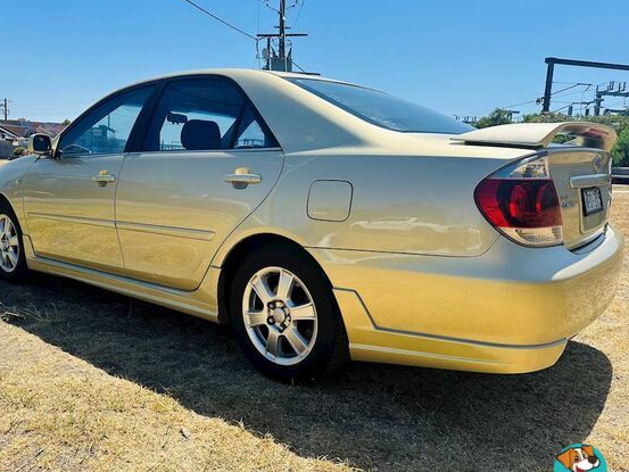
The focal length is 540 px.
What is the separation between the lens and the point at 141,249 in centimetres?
323

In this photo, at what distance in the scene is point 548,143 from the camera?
7.64 ft

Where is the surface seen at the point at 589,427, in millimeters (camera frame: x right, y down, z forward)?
(1234, 858, 2445)

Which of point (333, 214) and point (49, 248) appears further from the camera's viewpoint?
point (49, 248)

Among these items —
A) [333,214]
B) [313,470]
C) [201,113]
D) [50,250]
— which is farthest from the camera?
[50,250]

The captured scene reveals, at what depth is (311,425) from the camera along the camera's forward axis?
233cm

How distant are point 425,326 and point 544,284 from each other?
1.58ft

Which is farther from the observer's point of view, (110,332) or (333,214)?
(110,332)

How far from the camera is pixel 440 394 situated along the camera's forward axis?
2.69 m

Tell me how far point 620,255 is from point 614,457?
1011 mm

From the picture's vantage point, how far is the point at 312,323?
8.63ft

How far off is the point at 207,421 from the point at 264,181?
1146 mm

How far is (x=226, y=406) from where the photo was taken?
247cm

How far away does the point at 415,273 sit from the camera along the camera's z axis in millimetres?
2200

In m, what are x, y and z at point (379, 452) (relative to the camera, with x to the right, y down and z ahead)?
(0.26, 0.87, 2.16)

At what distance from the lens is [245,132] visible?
2.86m

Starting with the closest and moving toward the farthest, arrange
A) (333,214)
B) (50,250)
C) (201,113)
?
(333,214) → (201,113) → (50,250)

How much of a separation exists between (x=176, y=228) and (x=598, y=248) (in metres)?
2.14

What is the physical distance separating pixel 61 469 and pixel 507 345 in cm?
174

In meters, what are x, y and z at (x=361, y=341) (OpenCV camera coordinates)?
(0.21, 0.47, 2.41)

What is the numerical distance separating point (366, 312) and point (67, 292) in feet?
9.65

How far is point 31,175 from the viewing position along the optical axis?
13.5 ft

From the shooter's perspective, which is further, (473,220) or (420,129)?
(420,129)
